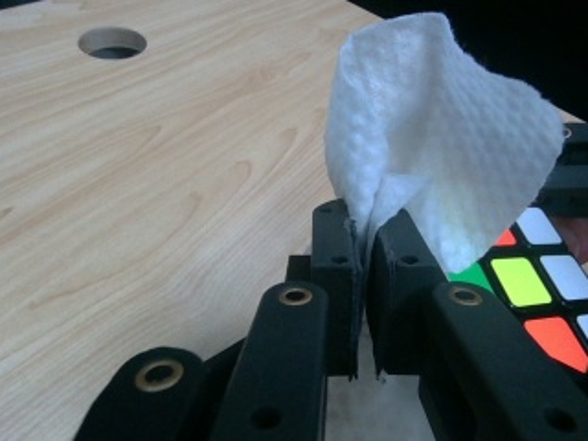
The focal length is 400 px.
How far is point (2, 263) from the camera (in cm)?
18.9
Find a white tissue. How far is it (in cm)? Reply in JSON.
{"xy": [434, 149], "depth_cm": 11.0}
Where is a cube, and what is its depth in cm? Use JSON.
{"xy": [542, 283], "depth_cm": 11.2}
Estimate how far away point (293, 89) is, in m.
0.320
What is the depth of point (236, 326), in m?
0.190
